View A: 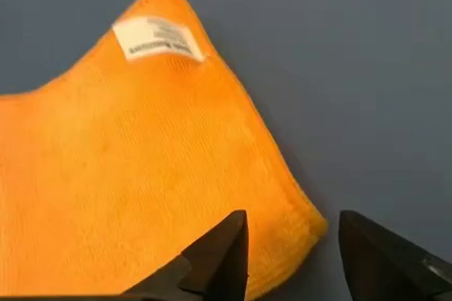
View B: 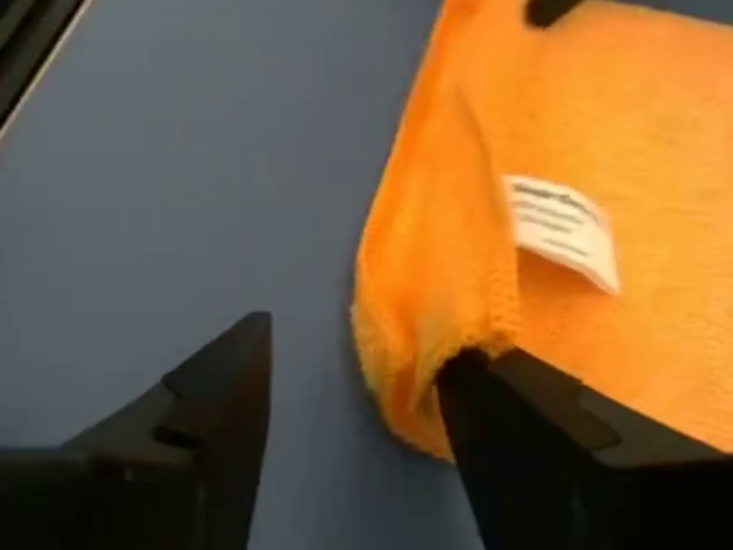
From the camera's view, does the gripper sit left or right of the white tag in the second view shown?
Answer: left
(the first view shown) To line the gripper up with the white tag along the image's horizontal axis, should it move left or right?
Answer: left
